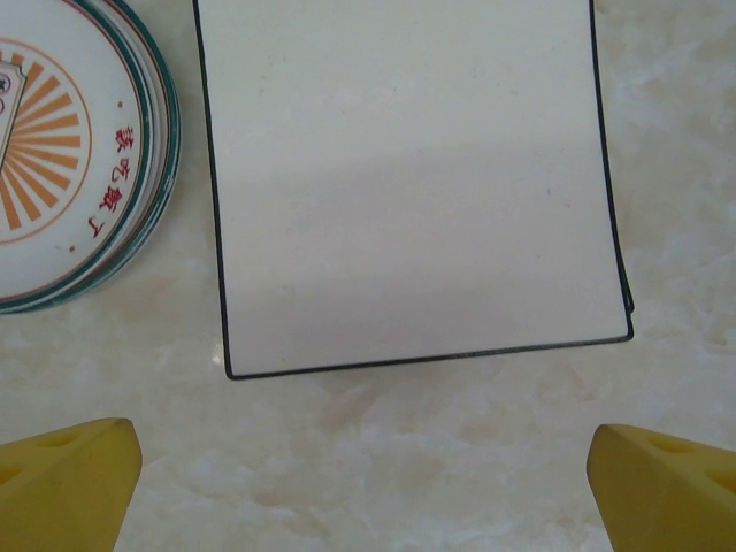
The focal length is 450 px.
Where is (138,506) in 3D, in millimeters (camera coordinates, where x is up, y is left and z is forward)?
(-138, 135, 272)

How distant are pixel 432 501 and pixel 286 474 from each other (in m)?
0.089

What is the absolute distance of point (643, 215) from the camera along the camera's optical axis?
0.271 m

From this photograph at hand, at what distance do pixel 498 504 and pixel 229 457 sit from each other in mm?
165

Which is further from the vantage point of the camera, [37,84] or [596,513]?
[596,513]

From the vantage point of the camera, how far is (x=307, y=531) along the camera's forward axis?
27.1cm

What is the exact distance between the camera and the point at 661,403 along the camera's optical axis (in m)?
0.270

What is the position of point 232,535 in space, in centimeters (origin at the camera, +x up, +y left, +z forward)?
(-15.5, 7.7, 27.1)

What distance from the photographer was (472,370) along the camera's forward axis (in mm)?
271

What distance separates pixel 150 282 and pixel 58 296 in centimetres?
4.8

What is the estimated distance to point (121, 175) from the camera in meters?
0.240

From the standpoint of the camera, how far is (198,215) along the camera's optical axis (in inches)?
10.76

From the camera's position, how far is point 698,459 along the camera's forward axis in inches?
2.93

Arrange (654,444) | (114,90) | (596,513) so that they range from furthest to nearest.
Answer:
(596,513), (114,90), (654,444)

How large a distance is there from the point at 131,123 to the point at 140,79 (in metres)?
0.023

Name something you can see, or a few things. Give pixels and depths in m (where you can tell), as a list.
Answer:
- round plates (58, 160): 0.244 m
- square plate (414, 184)

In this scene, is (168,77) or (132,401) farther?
(132,401)

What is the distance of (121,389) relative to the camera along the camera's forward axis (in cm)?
27.3
